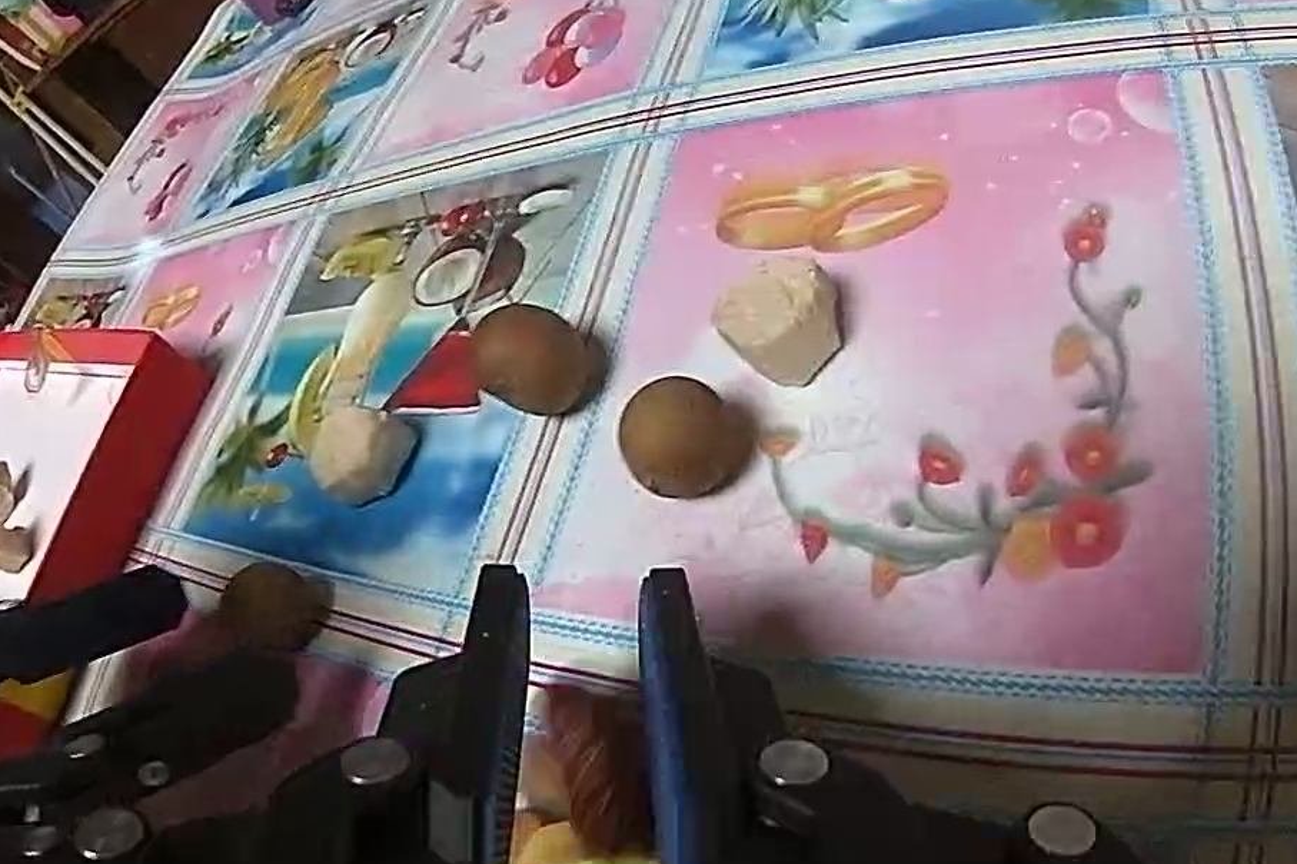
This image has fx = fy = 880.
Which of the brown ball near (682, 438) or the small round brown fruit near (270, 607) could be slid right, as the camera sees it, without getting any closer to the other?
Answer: the brown ball
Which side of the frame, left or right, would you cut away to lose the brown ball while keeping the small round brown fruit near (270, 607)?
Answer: right
